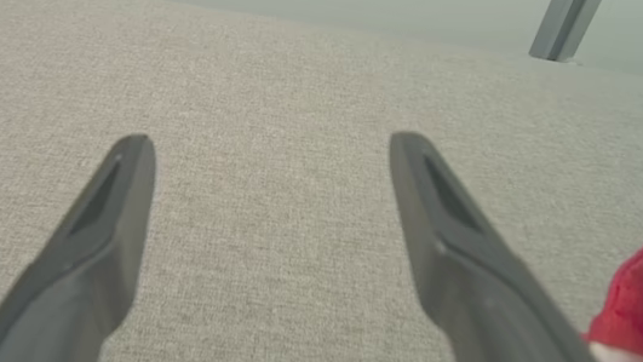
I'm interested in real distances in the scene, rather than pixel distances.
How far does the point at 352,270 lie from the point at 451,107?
162 mm

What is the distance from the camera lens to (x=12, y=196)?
0.887 feet

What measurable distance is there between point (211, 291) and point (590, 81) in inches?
13.95

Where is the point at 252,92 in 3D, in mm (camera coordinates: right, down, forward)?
(-42, -53, 363)

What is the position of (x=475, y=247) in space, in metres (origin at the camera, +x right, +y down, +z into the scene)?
(0.020, 0.008, 0.083)

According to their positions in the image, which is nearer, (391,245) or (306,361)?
(306,361)

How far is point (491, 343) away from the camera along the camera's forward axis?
7.5 centimetres

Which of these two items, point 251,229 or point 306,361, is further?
point 251,229

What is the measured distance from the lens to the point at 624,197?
1.120 feet

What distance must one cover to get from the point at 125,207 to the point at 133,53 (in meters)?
0.324

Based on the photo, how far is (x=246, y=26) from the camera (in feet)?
1.478

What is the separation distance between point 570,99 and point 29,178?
0.353 meters

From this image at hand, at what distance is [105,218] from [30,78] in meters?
0.304

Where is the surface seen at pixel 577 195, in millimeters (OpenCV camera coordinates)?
(136, 7, 335)

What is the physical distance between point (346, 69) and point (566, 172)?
150 millimetres

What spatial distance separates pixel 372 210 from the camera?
300 millimetres

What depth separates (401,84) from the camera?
0.406 m

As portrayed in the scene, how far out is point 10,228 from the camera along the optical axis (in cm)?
25.6

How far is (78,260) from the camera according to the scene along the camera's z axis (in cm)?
7.7

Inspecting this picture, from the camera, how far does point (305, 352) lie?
239mm
